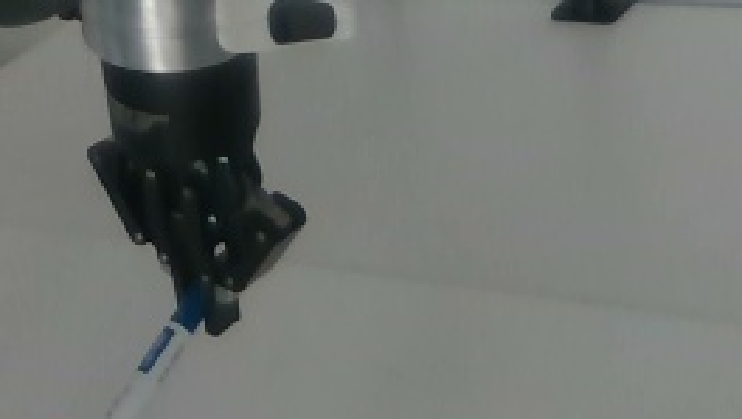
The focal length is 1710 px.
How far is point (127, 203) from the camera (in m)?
0.899
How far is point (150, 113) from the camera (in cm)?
80.3
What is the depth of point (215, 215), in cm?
85.6
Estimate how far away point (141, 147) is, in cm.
81.9
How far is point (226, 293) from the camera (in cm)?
89.8
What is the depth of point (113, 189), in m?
0.900
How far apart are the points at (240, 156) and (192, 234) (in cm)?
5.7
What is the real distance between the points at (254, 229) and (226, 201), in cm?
2.0
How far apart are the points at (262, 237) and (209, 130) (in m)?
0.060
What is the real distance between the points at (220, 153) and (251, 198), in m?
0.030
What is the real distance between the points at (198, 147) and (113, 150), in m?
0.095
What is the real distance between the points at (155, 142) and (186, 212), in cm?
5.6
